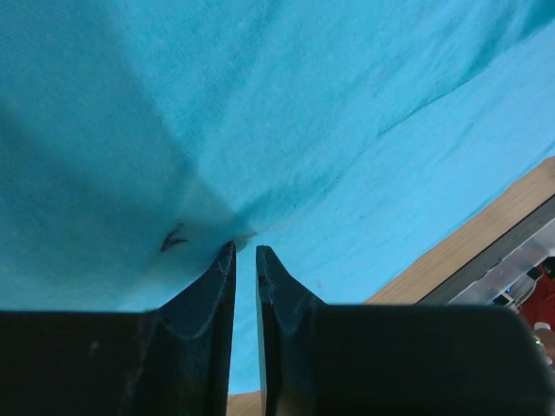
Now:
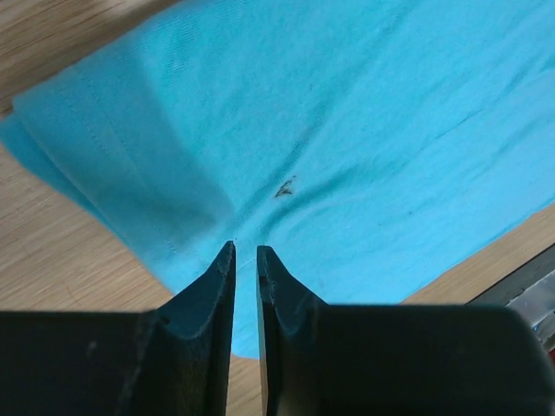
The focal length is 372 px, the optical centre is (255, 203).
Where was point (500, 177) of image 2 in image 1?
[481, 155]
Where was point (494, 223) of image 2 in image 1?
[473, 203]
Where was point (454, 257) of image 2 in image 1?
[432, 243]
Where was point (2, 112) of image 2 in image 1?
out of view
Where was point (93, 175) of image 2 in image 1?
out of view
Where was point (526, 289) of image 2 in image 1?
[502, 258]
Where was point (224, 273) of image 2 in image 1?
on the gripper
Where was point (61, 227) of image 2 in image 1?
out of view
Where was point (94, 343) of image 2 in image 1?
on the gripper
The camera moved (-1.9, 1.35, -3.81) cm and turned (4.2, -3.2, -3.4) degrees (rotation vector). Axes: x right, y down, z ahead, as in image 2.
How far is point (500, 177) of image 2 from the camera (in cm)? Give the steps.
In image 1: (481, 155)
Lens distortion: small
Without the rotation = (481, 155) rotated by (-4.2, 3.2, 3.4) degrees = (511, 196)
Disparity in y = 196 − 177 = 19 px
Pixels from centre = 196 − 203 = -7 px
Depth = (focal length × move down − pixels from centre × move ahead) / disparity = (372 × 1.35 − (-7) × (-3.81)) / 19 = (502.2 − 26.67) / 19 = 475.53 / 19 = 25.0 cm
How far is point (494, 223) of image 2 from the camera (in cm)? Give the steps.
In image 1: (473, 203)
Lens distortion: small
Without the rotation = (473, 203) rotated by (-4.2, 3.2, 3.4) degrees = (502, 245)
Disparity in y = 245 − 223 = 22 px
Pixels from centre = 245 − 203 = 42 px
Depth = (focal length × move down − pixels from centre × move ahead) / disparity = (372 × 1.35 − 42 × (-3.81)) / 22 = (502.2 − (-160.02)) / 22 = 662.22 / 22 = 30.1 cm
